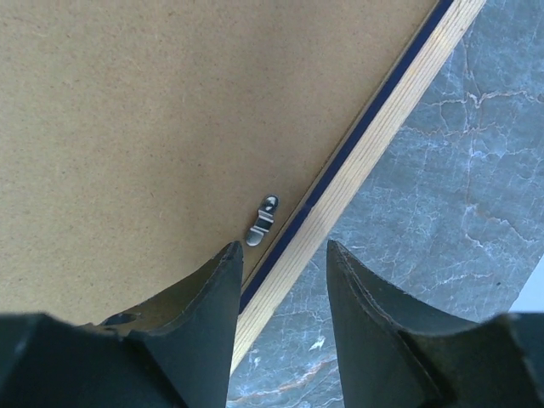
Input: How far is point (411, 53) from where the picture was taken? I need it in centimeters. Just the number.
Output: 16.2
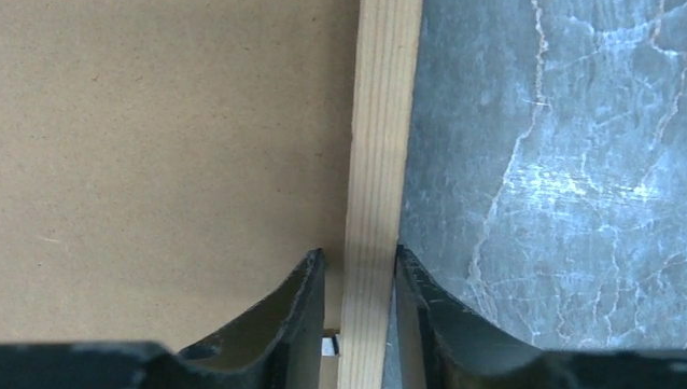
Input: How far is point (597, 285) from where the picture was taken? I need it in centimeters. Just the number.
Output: 14.6
